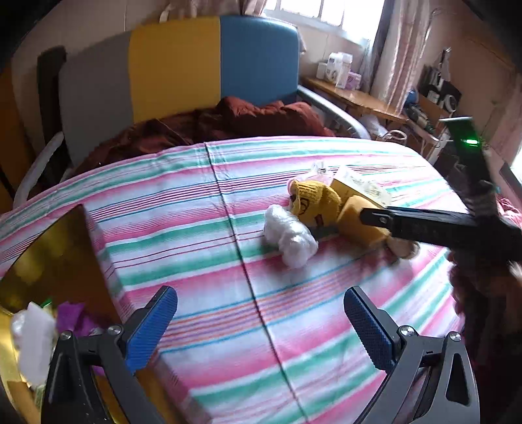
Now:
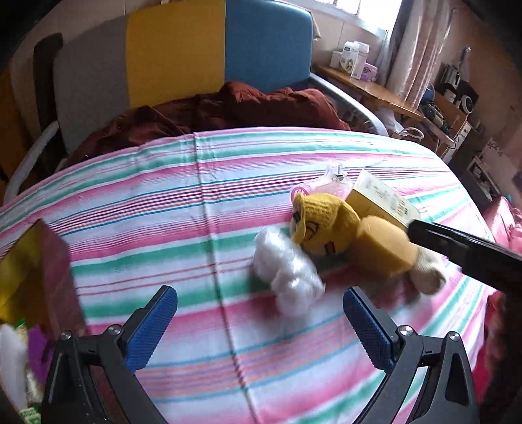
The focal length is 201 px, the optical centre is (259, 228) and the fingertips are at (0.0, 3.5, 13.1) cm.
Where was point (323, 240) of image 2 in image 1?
[313, 213]
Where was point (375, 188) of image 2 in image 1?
[351, 177]
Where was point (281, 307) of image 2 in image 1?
[287, 261]
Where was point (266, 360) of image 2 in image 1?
[279, 302]
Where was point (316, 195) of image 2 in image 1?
[306, 181]
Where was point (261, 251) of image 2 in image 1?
[269, 220]
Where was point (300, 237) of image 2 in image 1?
[296, 211]
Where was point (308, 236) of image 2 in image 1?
[302, 210]
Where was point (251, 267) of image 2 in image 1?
[262, 236]
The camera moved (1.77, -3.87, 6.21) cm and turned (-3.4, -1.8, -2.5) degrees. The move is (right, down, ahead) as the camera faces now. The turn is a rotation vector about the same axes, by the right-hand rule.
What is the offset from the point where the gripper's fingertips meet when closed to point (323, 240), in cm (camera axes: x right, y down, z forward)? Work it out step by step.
In image 1: (313, 213)
Lens distortion: small
Without the rotation = (313, 213) rotated by (3.4, 1.8, 2.5) degrees = (321, 203)
Parallax in y = 203 - 240 = -37 px
Pixels from centre = 203 - 228 = -25 px
Depth = (focal length · move down - pixels from centre · move ahead) / parallax = (201 · (-3.87) - (-25) · 6.21) / (-37) = (-777.87 - (-155.25)) / (-37) = -622.62 / (-37) = 16.8 cm
Right of the camera ≈ 5.6 cm
Down from the camera ≈ 1.1 cm
Offset = (right, down, depth) - fingertips = (5.6, 1.1, 16.8) - (0.0, 3.5, 13.1) = (5.6, -2.4, 3.7) cm
Between the fingers? no
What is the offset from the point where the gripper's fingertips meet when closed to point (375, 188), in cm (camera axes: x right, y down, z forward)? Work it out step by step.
In image 1: (351, 177)
Lens distortion: significant, but it mostly cancels in the depth
Without the rotation = (351, 177) rotated by (3.4, 1.8, 2.5) degrees = (363, 168)
Parallax in y = 168 - 188 = -20 px
Pixels from centre = 168 - 228 = -60 px
Depth = (focal length · move down - pixels from centre · move ahead) / parallax = (201 · (-3.87) - (-60) · 6.21) / (-20) = (-777.87 - (-372.6)) / (-20) = -405.27 / (-20) = 20.3 cm
Right of the camera ≈ 13.6 cm
Down from the camera ≈ -4.7 cm
Offset = (right, down, depth) - fingertips = (13.6, -4.7, 20.3) - (0.0, 3.5, 13.1) = (13.6, -8.2, 7.2) cm
Between the fingers? no
